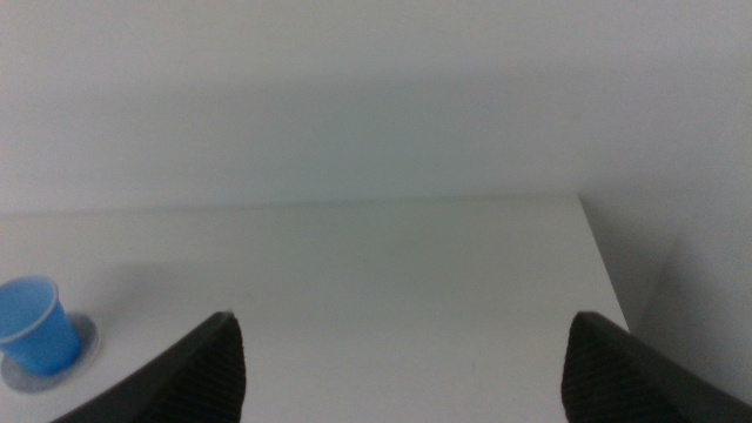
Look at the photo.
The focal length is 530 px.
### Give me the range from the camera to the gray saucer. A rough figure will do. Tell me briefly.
521 millimetres, roughly.

